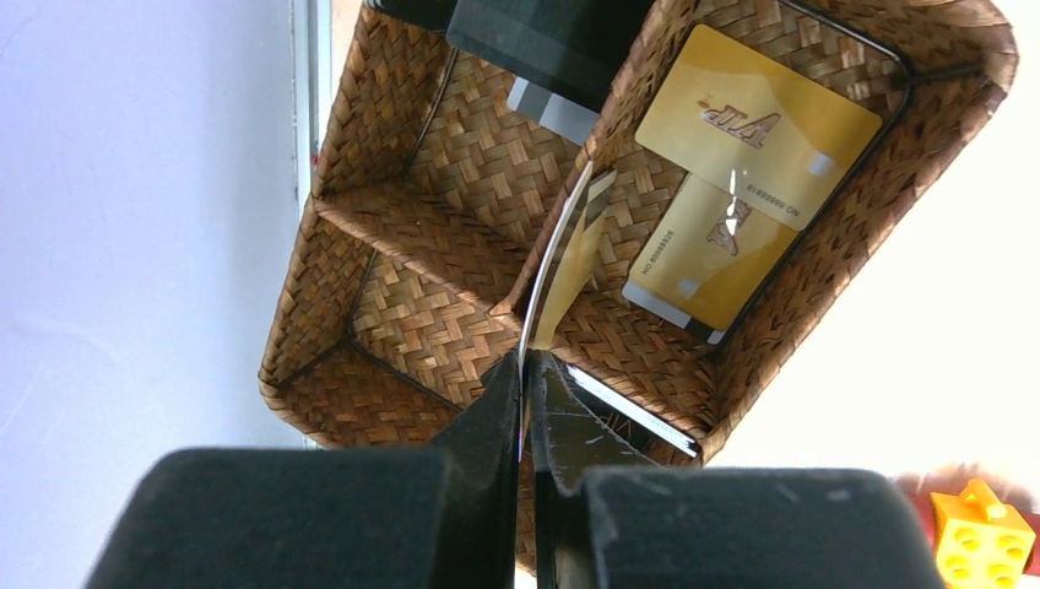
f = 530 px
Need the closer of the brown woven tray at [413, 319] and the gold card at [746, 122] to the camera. That would be the gold card.
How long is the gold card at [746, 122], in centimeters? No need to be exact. close to 8 centimeters
